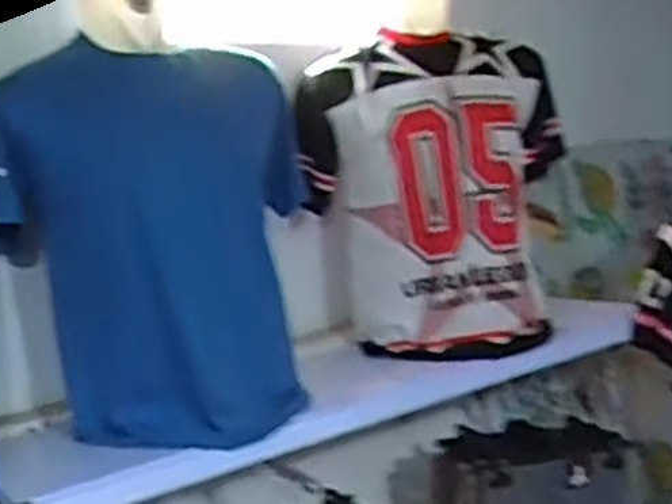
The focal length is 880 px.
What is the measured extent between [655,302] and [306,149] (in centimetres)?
65.9

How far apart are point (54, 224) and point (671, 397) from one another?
51.31 inches

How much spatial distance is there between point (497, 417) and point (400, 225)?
45.7cm

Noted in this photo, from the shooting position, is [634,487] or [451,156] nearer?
[451,156]

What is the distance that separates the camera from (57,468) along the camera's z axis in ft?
4.020

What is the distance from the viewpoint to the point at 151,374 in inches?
45.70

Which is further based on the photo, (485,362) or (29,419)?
(485,362)

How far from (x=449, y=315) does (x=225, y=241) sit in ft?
1.472

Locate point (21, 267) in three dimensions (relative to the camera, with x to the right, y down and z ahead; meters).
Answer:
(-0.469, 0.023, 1.300)

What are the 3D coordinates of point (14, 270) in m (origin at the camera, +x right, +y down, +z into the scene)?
(-0.479, 0.027, 1.299)

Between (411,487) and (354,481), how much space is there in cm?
10.8

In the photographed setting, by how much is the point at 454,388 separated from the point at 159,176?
0.665 metres

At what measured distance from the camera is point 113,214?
1.175 meters

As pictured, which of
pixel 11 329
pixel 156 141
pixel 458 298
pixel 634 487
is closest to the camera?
pixel 156 141

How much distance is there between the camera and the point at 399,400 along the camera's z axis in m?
1.584

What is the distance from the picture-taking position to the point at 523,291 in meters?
1.451

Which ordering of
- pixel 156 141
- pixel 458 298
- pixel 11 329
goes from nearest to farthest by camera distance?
pixel 156 141
pixel 11 329
pixel 458 298

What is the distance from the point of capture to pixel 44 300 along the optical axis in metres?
1.302

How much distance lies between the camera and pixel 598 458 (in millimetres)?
1564

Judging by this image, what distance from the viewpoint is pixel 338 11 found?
1741 millimetres

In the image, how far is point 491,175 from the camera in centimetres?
144.8

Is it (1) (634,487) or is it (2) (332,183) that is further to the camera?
(1) (634,487)

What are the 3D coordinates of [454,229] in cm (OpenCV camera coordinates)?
(19.1, -3.6, 143.2)
